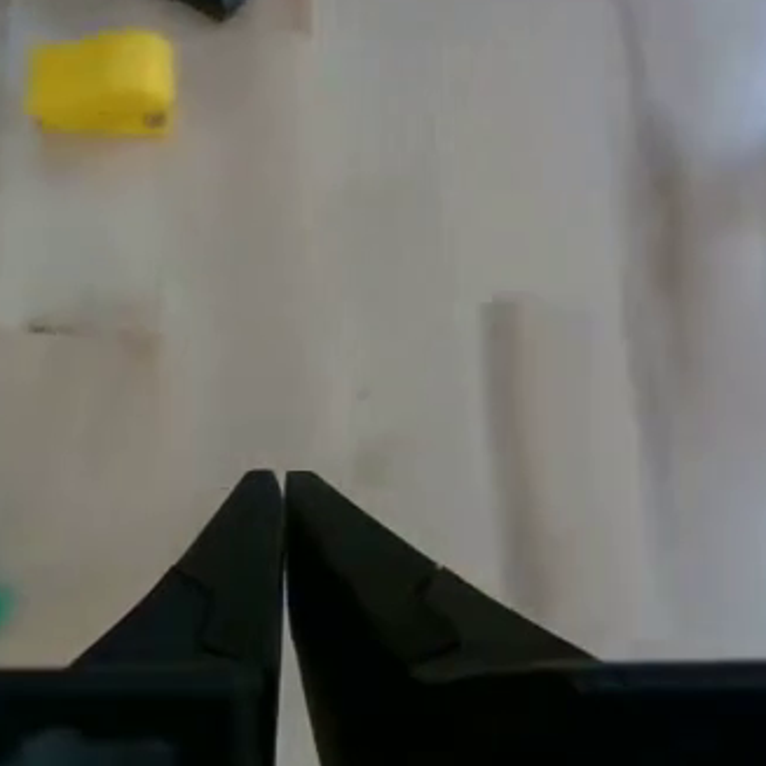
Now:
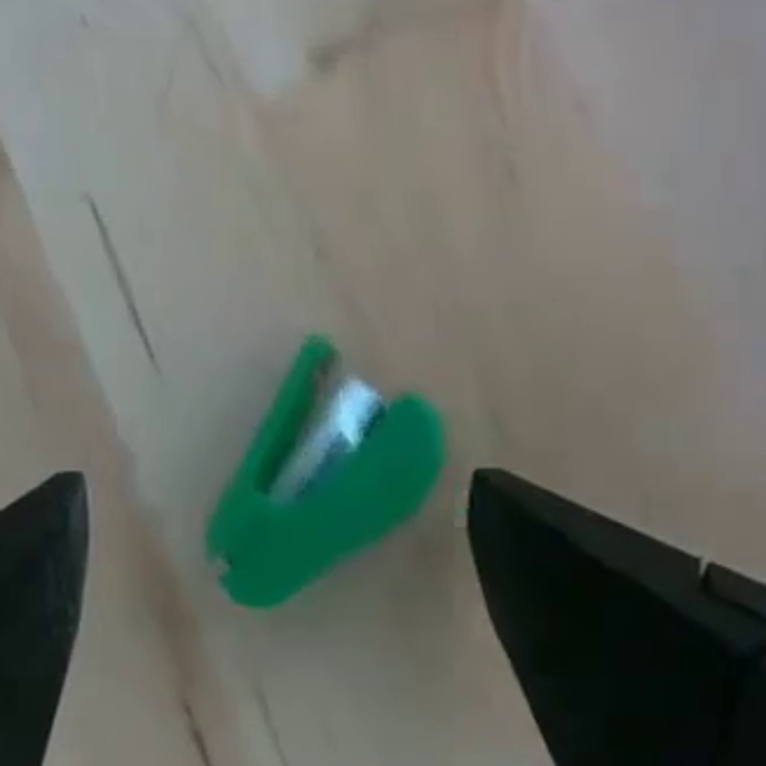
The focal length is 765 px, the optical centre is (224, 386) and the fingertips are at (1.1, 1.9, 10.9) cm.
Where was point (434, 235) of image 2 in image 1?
[45, 472]
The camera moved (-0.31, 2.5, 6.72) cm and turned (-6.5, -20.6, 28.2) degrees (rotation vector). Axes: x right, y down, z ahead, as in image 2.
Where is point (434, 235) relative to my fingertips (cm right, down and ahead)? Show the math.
In image 1: (45, 472)
Lens distortion: small
Without the rotation = (45, 472) rotated by (6.5, 20.6, -28.2) degrees = (353, 393)
Disparity in y = 393 − 235 = 158 px
Pixels from centre = 393 − 386 = 7 px
Depth = (focal length × move down − pixels from centre × move ahead) ÷ disparity = (765 × 2.5 − 7 × 6.72) ÷ 158 = (1912.5 − 47.04) ÷ 158 = 1865.46 ÷ 158 = 11.8 cm
Right of the camera = (x − centre x) × depth ÷ focal length = (434 − 224) × 11.8 ÷ 765 = 3.2 cm
Down from the camera = (y − centre y) × depth ÷ focal length = (235 − 386) × 11.8 ÷ 765 = -2.3 cm
Offset = (right, down, depth) − fingertips = (3.2, -2.3, 11.8) − (1.1, 1.9, 10.9) = (2.1, -4.2, 0.9) cm
Between the fingers? no
